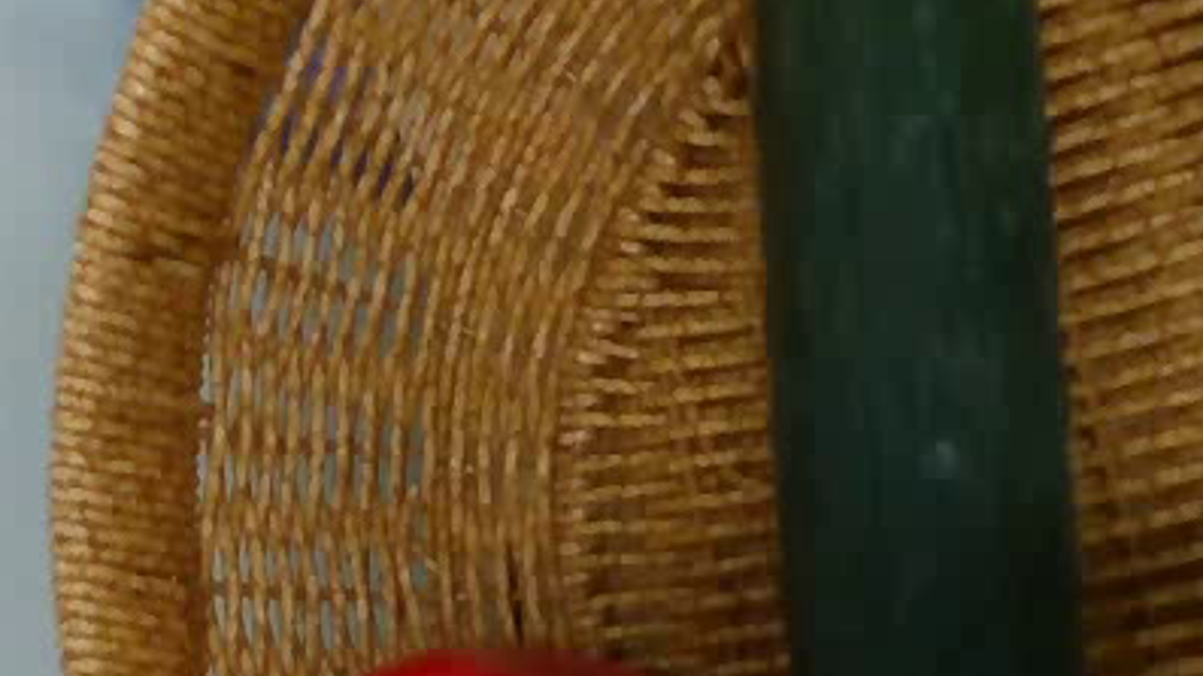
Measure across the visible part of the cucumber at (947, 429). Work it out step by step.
True span: about 3.7 cm
Edges: (773, 441), (1066, 422)
Span in the image = sqrt((1066 - 773)^2 + (441 - 422)^2) = 294 px
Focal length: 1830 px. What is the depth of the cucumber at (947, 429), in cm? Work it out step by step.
Depth = focal length * true span / span in the image = 1830 * 3.7 / 294 = 23.0 cm
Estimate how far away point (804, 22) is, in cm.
23.9
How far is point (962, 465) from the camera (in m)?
0.223
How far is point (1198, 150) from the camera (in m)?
0.247
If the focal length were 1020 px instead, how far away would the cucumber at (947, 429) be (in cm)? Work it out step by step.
Depth = focal length * true span / span in the image = 1020 * 3.7 / 294 = 12.8 cm
